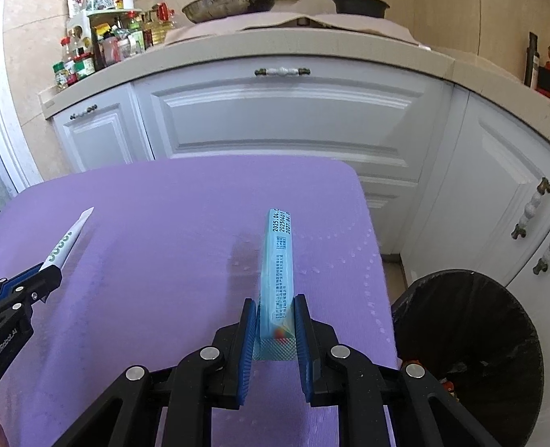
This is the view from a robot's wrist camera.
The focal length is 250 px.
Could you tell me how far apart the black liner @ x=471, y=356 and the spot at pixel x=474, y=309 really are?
3.5 inches
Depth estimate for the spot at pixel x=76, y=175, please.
13.2 inches
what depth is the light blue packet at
4.9 inches
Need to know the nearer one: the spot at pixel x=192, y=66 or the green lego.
I can't find the green lego in this picture.
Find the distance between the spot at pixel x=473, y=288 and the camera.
9.1 inches
